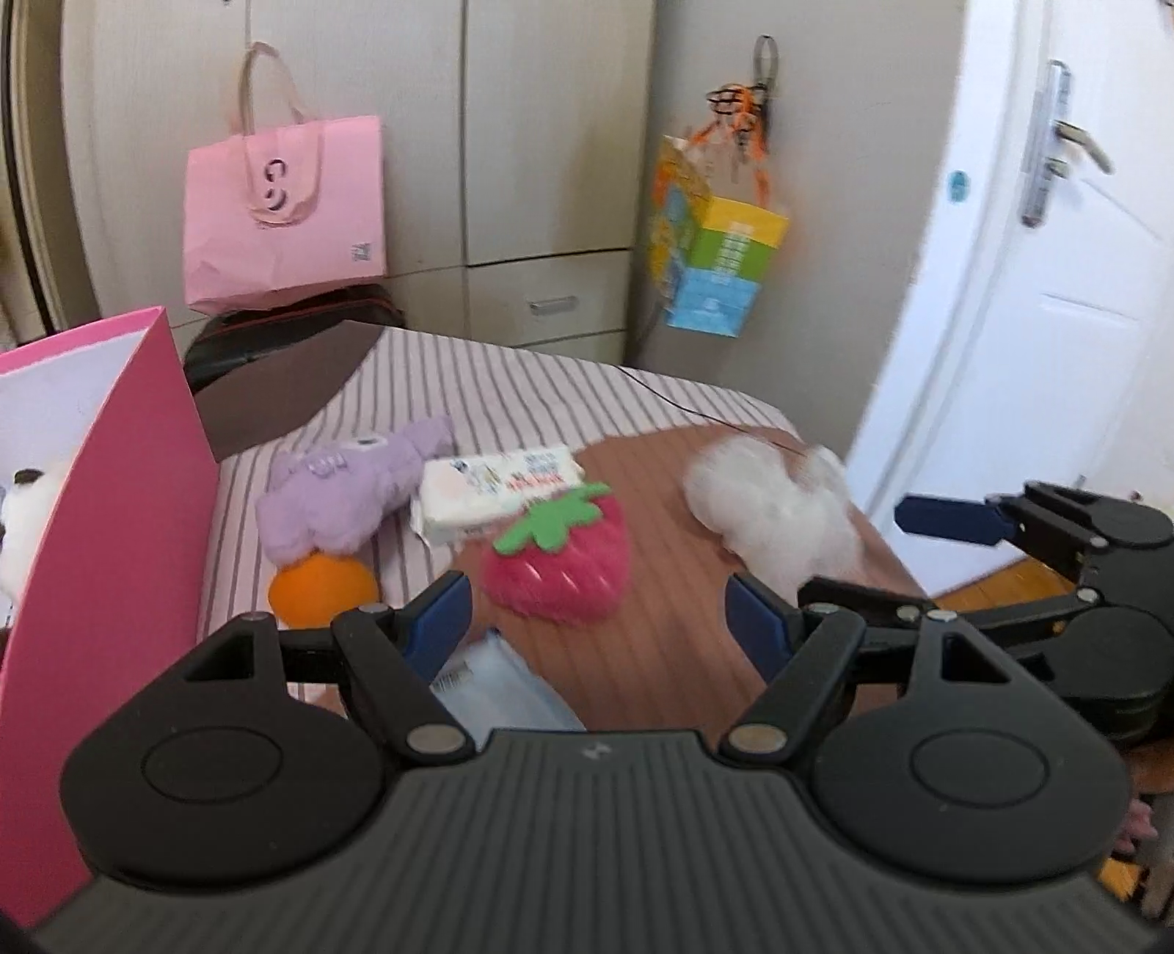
1. If every pixel's x is replaced by image width minus x, does the pink plush strawberry located at (560,564) then sit to the right or left of the purple plush toy?
Left.
2. To widen the gap between the pink plush strawberry located at (560,564) and the purple plush toy by moving only the purple plush toy, should it be shoved left or right in the image?
Left.
